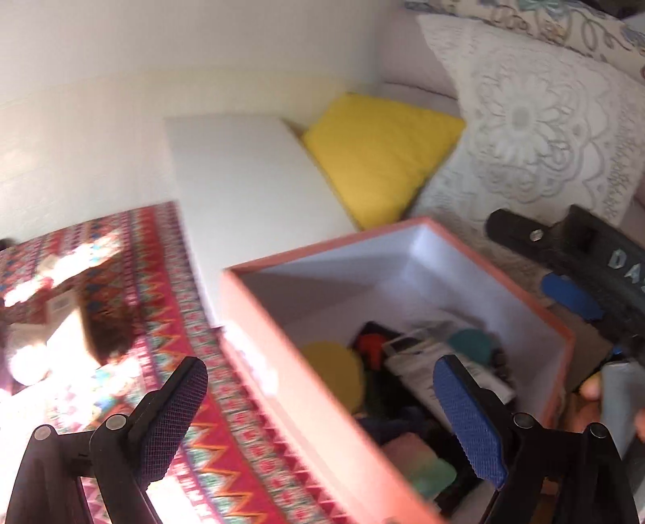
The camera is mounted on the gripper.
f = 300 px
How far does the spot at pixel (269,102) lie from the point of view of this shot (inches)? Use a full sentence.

Looking through the camera, the spot at pixel (269,102) is about 25.8 inches away.

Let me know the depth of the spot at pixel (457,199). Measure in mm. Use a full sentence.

The spot at pixel (457,199) is at a depth of 581 millimetres.

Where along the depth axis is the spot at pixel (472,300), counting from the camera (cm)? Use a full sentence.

The range from the camera to the spot at pixel (472,300) is 41.3 centimetres.

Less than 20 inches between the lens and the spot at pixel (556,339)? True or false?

True

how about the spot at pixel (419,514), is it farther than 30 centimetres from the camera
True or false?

False

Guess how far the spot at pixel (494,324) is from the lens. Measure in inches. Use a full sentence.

From the lens, the spot at pixel (494,324) is about 15.3 inches away.

